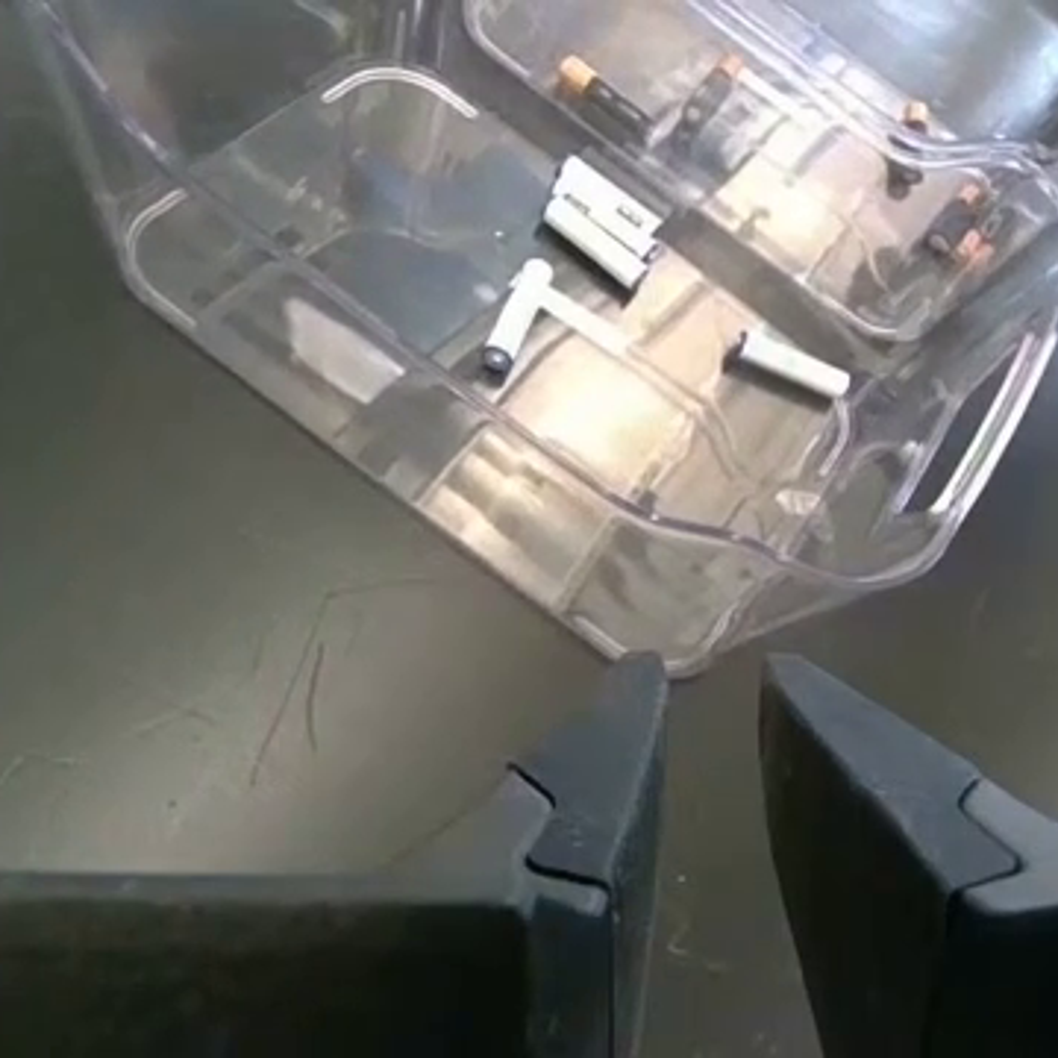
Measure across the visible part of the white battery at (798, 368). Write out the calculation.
Actual span: about 4.3 cm
Endpoints: (741, 340), (846, 393)
Span in the image = sqrt((846 - 741)^2 + (393 - 340)^2) = 118 px
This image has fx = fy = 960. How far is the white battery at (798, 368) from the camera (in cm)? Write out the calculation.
Distance = focal length * actual span / span in the image = 960 * 4.3 / 118 = 35.0 cm
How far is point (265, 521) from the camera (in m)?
0.27
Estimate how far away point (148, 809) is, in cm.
22.7
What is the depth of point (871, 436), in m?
0.34
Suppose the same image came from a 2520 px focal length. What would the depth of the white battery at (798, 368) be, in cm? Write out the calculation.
Distance = focal length * actual span / span in the image = 2520 * 4.3 / 118 = 91.8 cm
